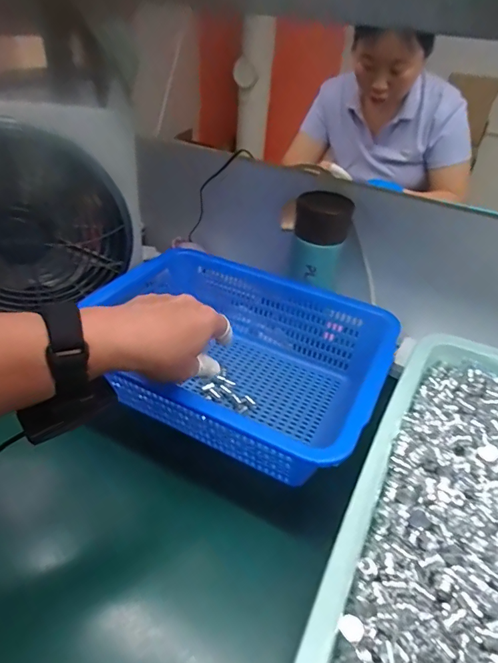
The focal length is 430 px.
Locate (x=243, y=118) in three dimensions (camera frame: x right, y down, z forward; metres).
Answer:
(-0.027, -1.149, 2.302)

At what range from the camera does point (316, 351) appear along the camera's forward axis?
1.985 ft

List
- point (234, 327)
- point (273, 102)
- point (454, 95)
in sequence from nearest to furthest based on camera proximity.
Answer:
1. point (234, 327)
2. point (454, 95)
3. point (273, 102)

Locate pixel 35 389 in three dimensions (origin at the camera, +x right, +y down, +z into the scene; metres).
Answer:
(-0.147, 0.040, 0.295)

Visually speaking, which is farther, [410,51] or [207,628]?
[410,51]

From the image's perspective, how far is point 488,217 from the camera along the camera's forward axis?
21.44 inches

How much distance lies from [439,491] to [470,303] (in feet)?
1.094

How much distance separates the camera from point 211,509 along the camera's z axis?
1.799 feet

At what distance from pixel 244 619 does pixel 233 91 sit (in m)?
2.359

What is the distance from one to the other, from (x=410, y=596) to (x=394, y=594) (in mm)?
11

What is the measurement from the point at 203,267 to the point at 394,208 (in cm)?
27.5

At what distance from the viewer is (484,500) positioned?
349mm

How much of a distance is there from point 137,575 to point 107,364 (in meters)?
0.343

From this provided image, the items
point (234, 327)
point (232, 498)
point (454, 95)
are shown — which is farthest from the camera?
point (454, 95)

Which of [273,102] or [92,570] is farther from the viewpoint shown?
[273,102]

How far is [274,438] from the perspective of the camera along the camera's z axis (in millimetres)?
394

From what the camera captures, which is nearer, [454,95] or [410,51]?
[410,51]

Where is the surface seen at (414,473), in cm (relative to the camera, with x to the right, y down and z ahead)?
(13.8, 11.8, 35.6)

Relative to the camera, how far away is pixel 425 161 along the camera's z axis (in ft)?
3.686

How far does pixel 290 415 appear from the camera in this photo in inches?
21.10

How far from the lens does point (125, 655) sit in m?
0.497

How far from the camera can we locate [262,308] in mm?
627

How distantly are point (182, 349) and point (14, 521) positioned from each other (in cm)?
29.2
